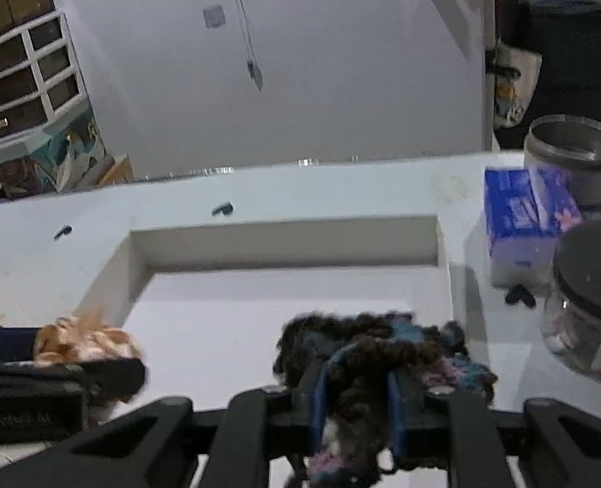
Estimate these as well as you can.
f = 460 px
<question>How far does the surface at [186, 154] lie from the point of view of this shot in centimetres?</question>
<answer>In camera coordinates, the surface at [186, 154] has a depth of 135.7 centimetres.</answer>
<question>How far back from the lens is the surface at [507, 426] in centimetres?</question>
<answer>The camera depth at the surface at [507, 426] is 7.9 centimetres.</answer>
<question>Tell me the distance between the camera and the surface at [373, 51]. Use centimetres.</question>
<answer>Along the camera's viewing axis, the surface at [373, 51] is 106.7 centimetres out.</answer>
